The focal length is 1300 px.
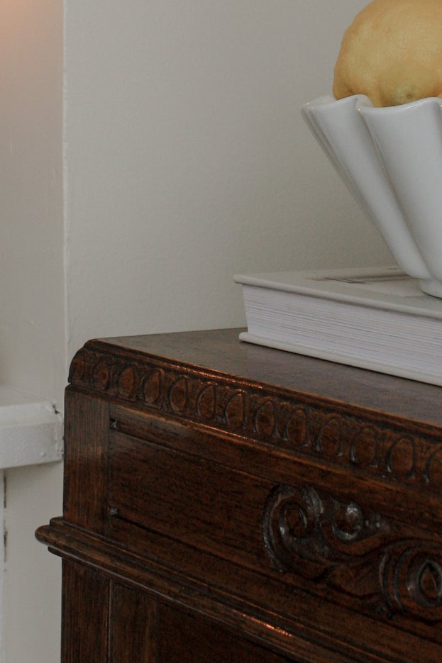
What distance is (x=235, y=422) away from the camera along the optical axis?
624mm

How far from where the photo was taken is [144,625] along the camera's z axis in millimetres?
693

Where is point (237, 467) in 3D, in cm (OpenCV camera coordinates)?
(1, 6, 62)

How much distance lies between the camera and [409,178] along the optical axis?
620mm

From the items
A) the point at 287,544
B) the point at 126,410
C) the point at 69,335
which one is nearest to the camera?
the point at 287,544

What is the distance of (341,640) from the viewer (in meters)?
0.56

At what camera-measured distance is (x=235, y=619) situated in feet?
2.03

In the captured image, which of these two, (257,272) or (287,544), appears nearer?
(287,544)

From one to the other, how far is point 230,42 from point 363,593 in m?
0.50

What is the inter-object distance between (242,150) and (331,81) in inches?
4.0

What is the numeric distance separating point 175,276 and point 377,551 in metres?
0.41

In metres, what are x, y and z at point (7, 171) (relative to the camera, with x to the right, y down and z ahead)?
(-0.15, -0.11, 0.92)

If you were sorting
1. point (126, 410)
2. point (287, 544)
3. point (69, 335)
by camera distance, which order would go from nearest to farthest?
point (287, 544), point (126, 410), point (69, 335)

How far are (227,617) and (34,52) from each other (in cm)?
43

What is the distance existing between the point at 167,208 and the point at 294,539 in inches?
14.9

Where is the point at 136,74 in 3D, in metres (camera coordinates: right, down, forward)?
(-0.06, -0.18, 0.88)

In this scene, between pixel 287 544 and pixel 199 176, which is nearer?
pixel 287 544

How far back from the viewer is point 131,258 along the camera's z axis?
897mm

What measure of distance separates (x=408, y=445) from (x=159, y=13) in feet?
1.53

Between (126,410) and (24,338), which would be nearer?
(126,410)

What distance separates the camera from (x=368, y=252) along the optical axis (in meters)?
1.03

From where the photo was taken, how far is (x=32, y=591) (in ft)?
3.07

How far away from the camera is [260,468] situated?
1.99ft
